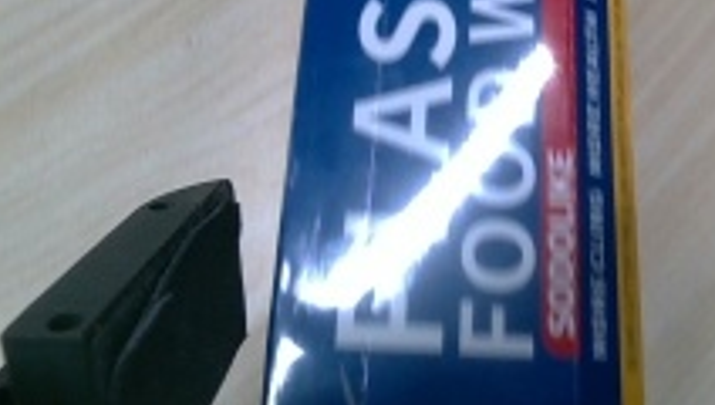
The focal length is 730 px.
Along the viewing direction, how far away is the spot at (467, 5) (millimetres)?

114 millimeters

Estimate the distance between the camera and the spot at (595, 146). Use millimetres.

108 millimeters

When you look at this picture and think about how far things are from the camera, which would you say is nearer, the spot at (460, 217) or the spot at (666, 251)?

The spot at (460, 217)

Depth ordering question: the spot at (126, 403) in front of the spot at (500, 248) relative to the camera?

Yes

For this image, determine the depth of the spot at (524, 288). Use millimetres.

102 millimeters

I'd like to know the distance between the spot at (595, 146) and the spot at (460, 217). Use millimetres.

24 millimeters

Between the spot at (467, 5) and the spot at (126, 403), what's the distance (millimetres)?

76 millimeters

